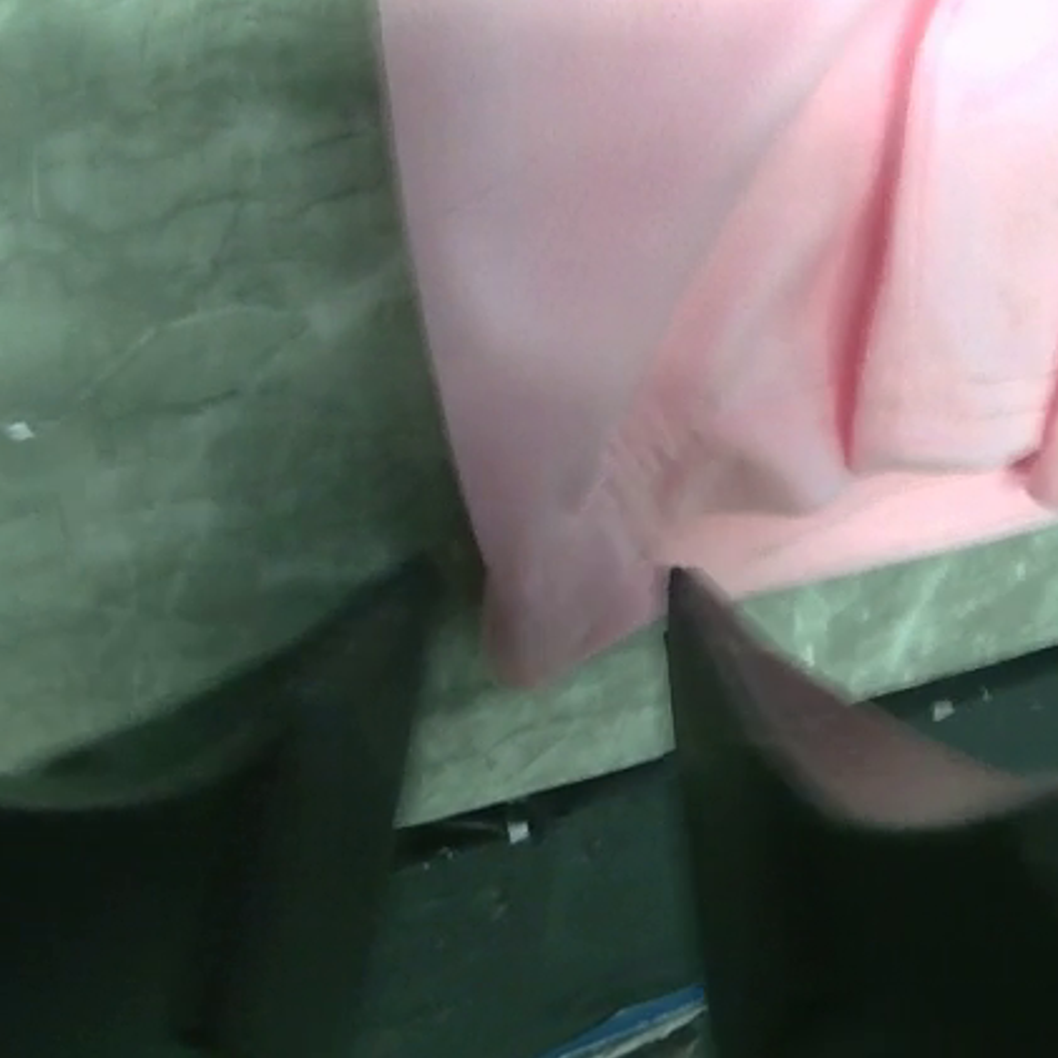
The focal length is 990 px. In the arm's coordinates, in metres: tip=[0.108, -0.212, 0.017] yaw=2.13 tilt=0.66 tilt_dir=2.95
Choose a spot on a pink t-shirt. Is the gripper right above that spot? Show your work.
Pink t-shirt: at (870, 207)
Going straight down, the gripper lands at: (534, 576)
Error right in the picture ≈ 0.059 m
Error up in the picture ≈ 0.051 m
Picture right, in the arm's axes = (cos(yaw), sin(yaw)) = (cos(2.13), sin(2.13)) = (-0.531, 0.848)
Picture up, in the arm's axes = (-sin(yaw), cos(yaw)) = (-0.848, -0.531)
Move = error right · picture right + error up · picture up = 0.059 · (-0.531, 0.848) + 0.051 · (-0.848, -0.531) = (-0.075, 0.023) m
Goal = tip + move = (0.108, -0.212) + (-0.075, 0.023) = (0.033, -0.189) m
Length of the move = √((-0.075)² + 0.023²) = 0.078 m
Lined up (within 0.02 m)? 0.078 ≥ 0.02, so no
